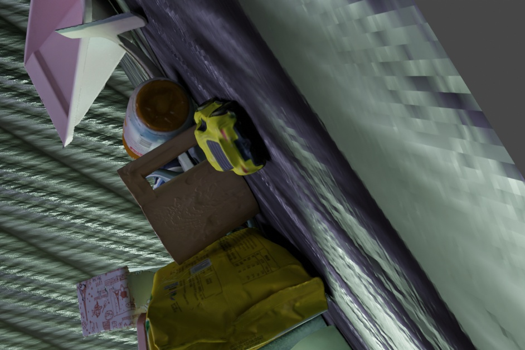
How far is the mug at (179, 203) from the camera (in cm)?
53.3
